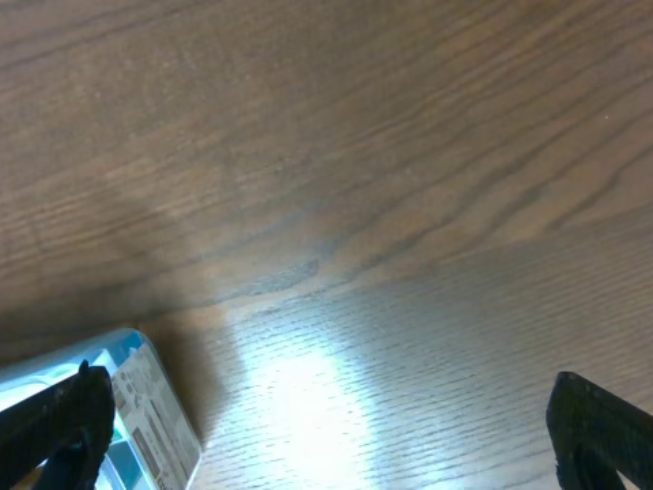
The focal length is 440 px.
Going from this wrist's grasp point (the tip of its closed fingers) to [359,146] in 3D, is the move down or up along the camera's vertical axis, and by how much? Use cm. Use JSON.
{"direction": "up", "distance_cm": 9.3}

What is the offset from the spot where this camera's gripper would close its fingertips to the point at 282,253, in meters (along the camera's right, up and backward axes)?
(-0.028, 0.029, -0.183)

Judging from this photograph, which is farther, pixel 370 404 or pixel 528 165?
pixel 370 404

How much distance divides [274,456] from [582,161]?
27.5 centimetres

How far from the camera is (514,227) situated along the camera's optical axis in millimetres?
265

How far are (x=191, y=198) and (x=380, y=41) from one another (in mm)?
146

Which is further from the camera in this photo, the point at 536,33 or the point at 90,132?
the point at 90,132

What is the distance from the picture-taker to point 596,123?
9.83 inches

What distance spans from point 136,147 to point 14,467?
0.234 metres

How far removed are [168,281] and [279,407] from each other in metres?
0.113

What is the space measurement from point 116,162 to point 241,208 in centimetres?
8.3

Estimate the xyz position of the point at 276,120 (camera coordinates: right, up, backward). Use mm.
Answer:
(-29, 74, -262)

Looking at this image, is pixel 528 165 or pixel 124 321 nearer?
pixel 528 165

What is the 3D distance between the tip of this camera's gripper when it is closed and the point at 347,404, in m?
0.214

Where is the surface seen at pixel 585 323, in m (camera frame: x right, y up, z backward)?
(0.162, -0.049, -0.274)

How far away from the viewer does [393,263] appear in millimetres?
274

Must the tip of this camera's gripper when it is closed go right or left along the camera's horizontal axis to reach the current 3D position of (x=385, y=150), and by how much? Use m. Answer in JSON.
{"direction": "right", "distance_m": 0.035}

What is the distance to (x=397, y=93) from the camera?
254 millimetres

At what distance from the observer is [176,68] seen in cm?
25.9

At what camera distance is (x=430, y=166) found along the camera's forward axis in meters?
0.261

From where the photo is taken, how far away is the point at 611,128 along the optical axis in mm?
250

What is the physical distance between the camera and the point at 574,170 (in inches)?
10.06

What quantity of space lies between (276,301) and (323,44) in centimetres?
15.7

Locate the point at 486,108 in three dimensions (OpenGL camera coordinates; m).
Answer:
(0.092, 0.079, -0.252)

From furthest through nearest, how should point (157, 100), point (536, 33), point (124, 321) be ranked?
point (124, 321), point (157, 100), point (536, 33)

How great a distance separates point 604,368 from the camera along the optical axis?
27.9 centimetres

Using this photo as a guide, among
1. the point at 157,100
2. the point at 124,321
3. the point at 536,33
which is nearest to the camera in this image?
the point at 536,33
